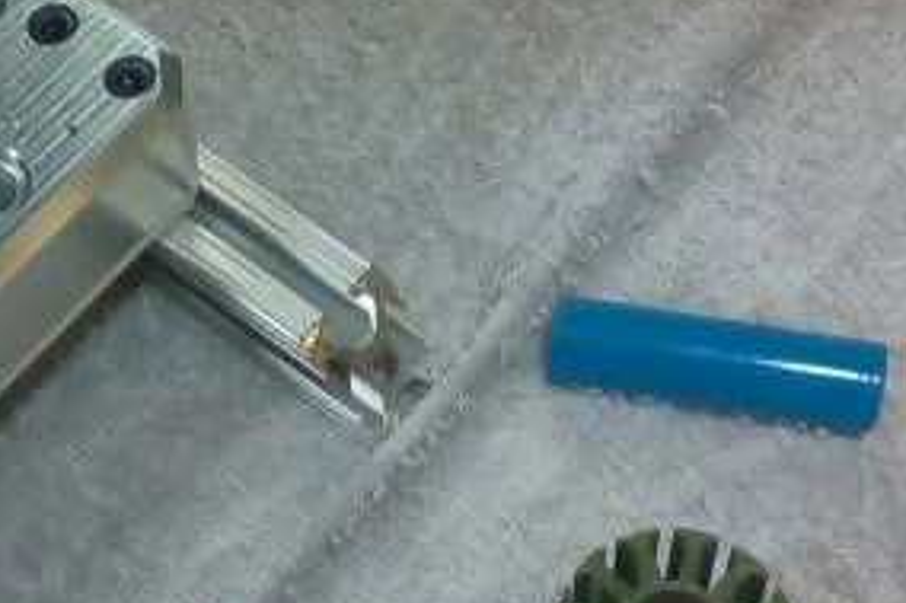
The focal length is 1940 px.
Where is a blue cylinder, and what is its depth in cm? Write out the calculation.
Position in the image: (623, 349)
Opposite edges: (549, 339), (886, 391)
Apparent size = sqrt((886 - 549)**2 + (391 - 339)**2) = 341 px
Real size ~ 6.5 cm
Depth = focal length * real size / apparent size = 1940 * 6.5 / 341 = 37.0 cm
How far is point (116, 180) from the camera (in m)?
0.386
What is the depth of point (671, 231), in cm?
42.0
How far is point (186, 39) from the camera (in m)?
0.462
